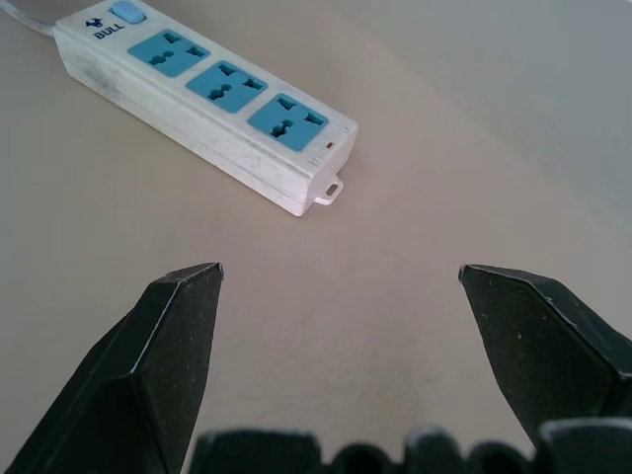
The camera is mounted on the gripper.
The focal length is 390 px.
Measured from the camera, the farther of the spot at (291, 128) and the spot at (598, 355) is the spot at (291, 128).
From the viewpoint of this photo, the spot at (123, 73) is 21.6 cm away.
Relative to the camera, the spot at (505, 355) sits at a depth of 8.3 cm.
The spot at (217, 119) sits 20.8 cm from the camera.
